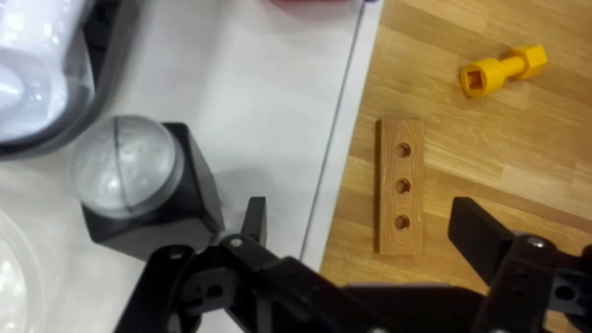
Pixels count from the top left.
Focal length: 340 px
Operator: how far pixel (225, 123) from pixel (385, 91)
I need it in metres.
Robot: about 0.178 metres
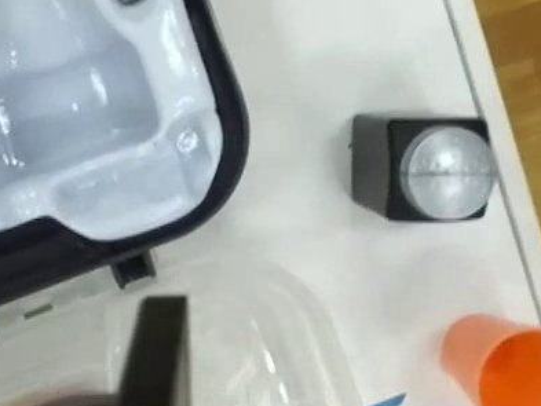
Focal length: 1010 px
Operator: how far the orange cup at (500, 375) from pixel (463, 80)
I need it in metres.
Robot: about 0.118 metres
